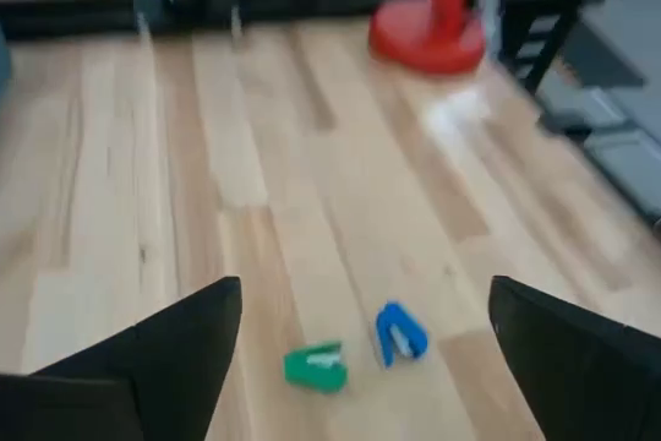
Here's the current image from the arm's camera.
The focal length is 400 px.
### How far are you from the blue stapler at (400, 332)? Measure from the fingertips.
Approximately 0.165 m.

